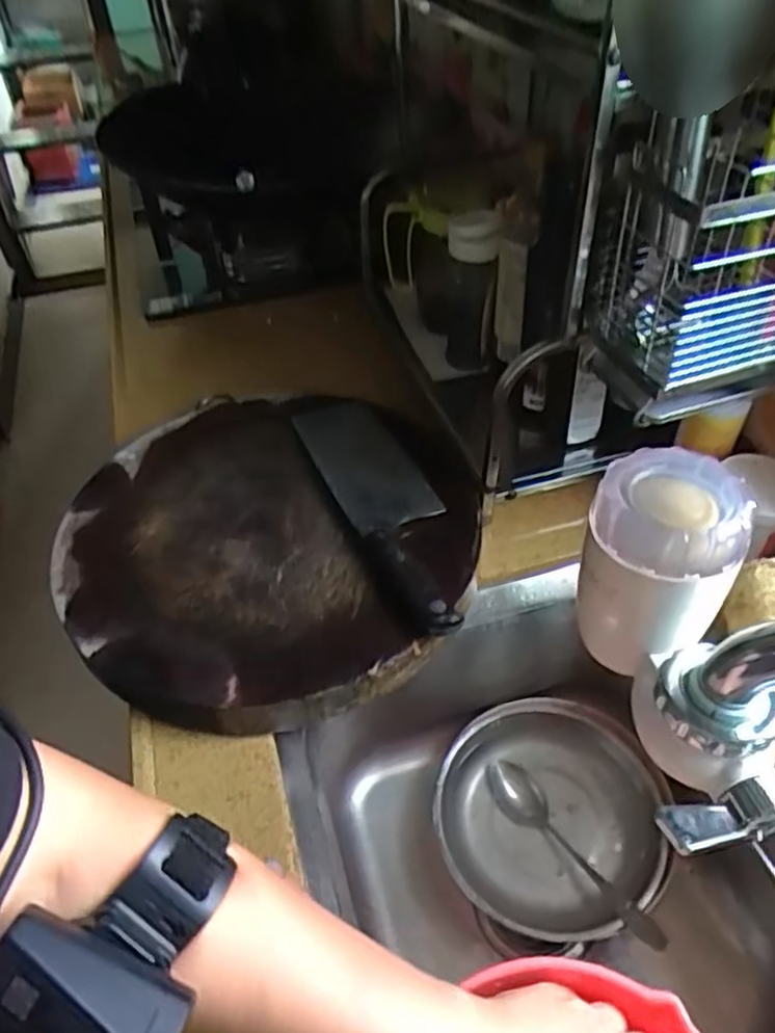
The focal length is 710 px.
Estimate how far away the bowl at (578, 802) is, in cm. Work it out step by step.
Endpoints: (557, 698), (557, 943)
True span ≈ 22.2 cm
Span in the image = 943 - 698 = 245 px
Depth = focal length × true span / span in the image = 710 × 22.2 / 245 = 64.3 cm
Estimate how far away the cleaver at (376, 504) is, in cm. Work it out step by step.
Endpoints: (328, 402), (460, 625)
True span ≈ 22.2 cm
Span in the image = √((460 - 328)² + (625 - 402)²) = 259 px
Depth = focal length × true span / span in the image = 710 × 22.2 / 259 = 60.9 cm
